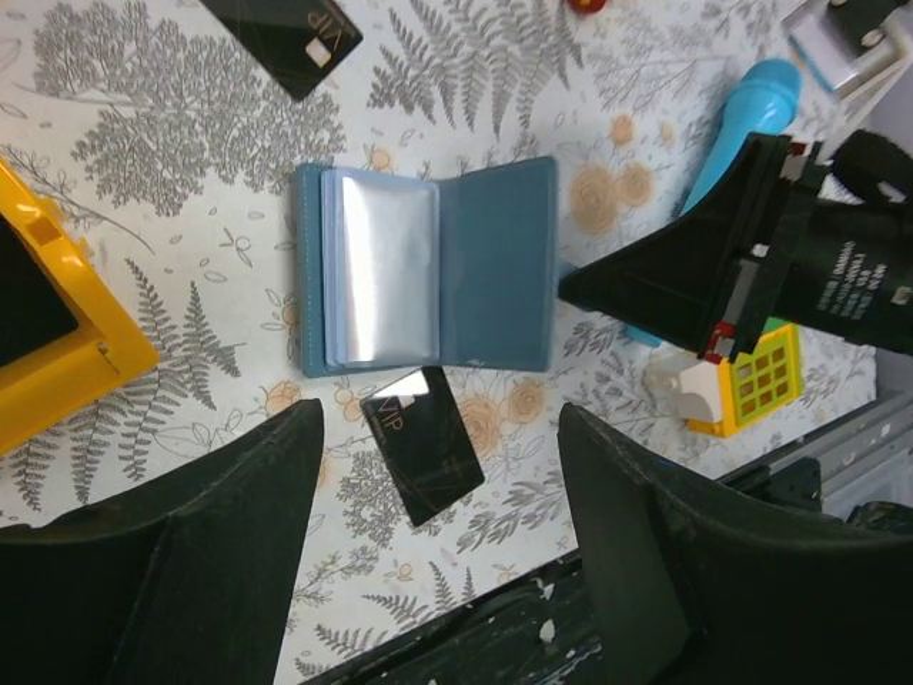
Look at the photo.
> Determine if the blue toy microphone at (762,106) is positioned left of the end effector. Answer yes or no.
no
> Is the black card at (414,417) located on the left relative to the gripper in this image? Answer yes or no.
yes
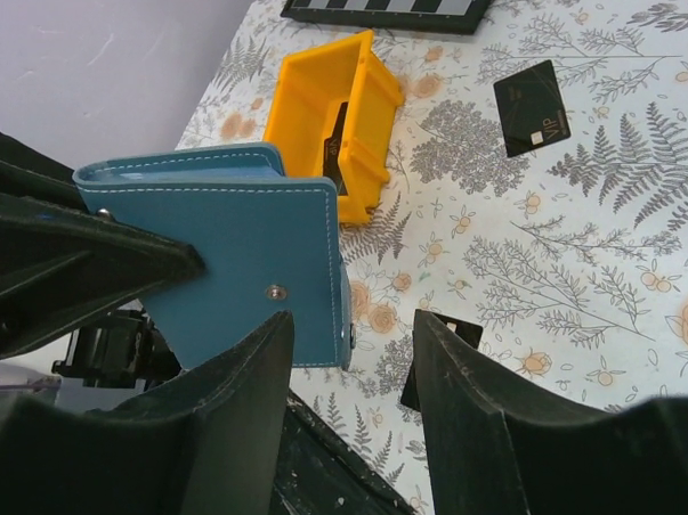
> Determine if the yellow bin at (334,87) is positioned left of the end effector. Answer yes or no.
yes
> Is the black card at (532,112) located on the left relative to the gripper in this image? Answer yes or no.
no
